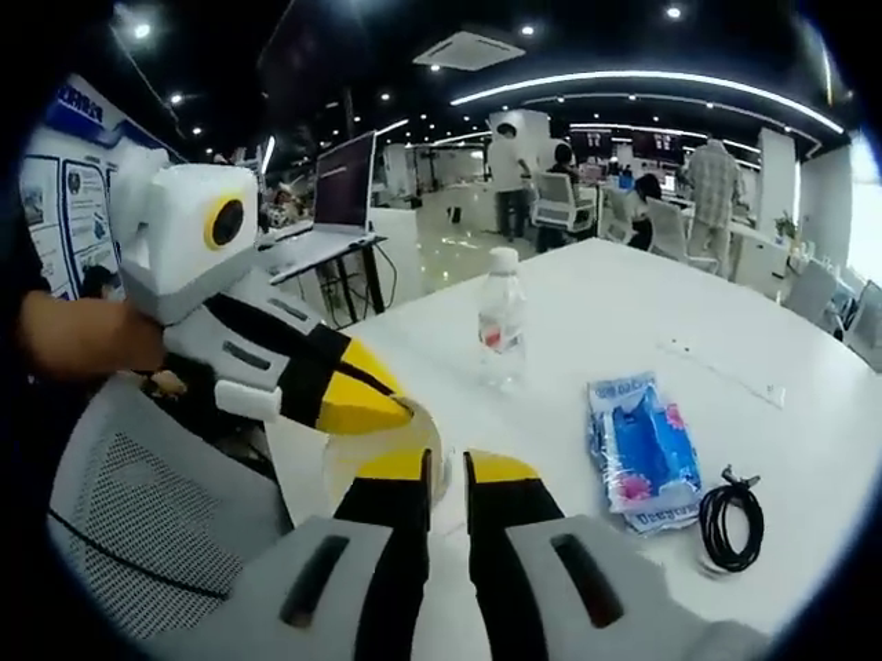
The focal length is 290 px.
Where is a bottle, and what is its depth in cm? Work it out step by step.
Pixel: (500, 316)
Edges: (478, 318), (522, 318)
Apparent size = 522 - 478 = 44 px
True size ≈ 5.1 cm
Distance from the camera = focal length · true size / apparent size = 290 · 5.1 / 44 = 33.6 cm
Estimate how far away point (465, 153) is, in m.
5.175
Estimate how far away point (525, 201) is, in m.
3.250
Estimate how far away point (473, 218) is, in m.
4.872
